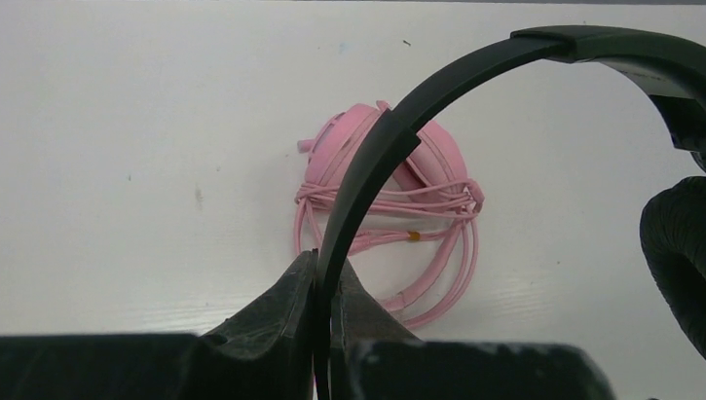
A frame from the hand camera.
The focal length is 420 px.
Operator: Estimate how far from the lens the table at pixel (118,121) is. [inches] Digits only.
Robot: 17.9
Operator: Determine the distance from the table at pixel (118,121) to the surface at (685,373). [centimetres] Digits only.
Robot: 66.6
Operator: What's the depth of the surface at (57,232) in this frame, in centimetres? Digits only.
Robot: 40.3
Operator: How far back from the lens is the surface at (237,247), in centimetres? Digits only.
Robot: 42.5
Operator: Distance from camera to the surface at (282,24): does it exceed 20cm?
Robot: yes
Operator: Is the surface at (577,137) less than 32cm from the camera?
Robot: no
